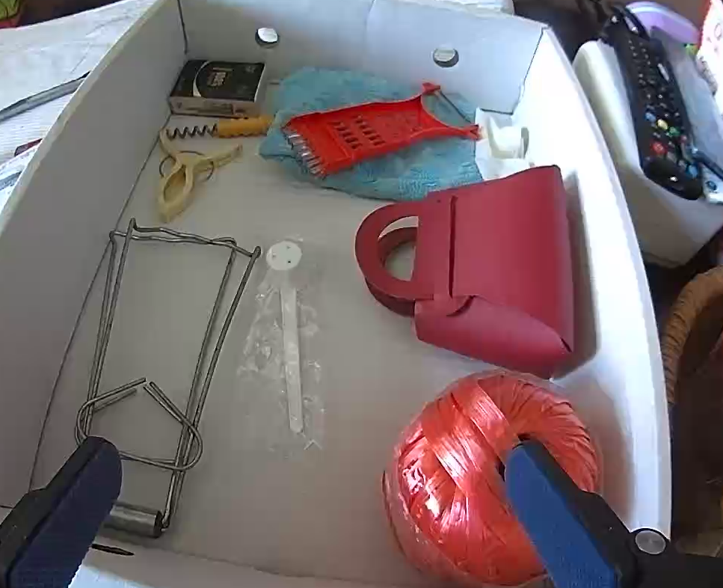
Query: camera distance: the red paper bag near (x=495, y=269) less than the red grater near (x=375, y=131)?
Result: yes
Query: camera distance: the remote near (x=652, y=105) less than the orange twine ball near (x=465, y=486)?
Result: no
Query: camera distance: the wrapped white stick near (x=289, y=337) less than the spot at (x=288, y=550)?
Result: no
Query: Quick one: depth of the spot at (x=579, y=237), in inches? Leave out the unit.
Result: 10.1
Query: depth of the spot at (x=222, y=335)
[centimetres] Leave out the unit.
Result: 25.4
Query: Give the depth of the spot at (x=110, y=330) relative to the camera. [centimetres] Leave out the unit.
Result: 25.5
